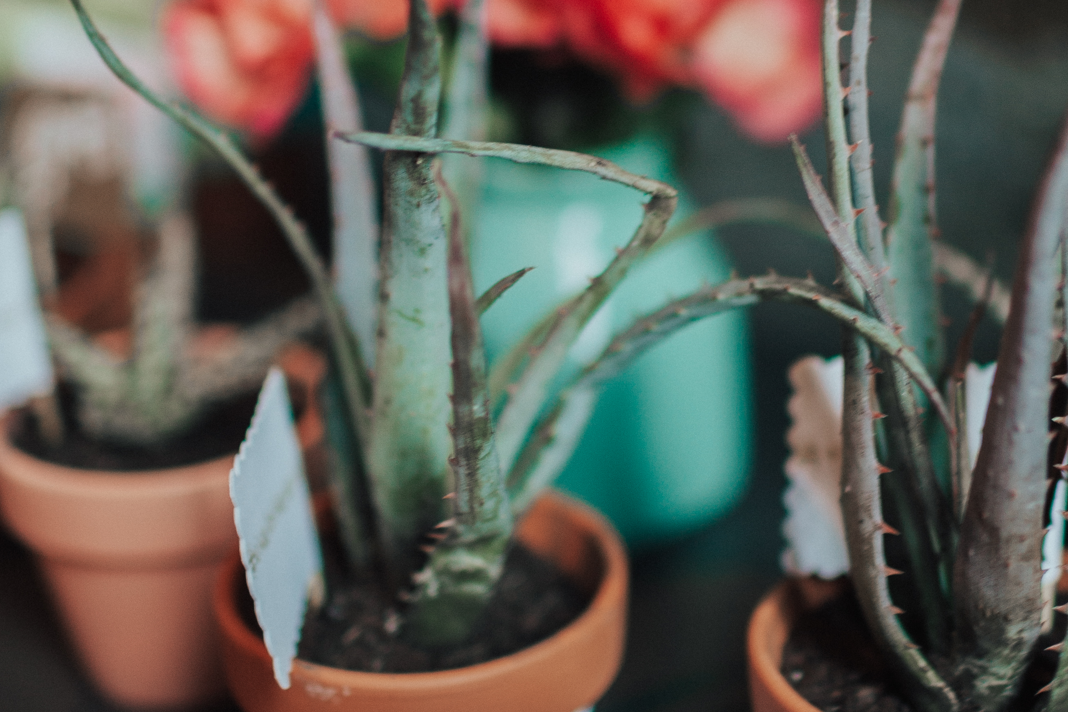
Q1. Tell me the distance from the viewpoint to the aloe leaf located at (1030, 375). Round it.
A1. 0.32 m

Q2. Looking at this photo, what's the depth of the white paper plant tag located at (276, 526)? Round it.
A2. 0.36 m

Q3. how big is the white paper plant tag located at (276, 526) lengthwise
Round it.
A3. 0.06 m

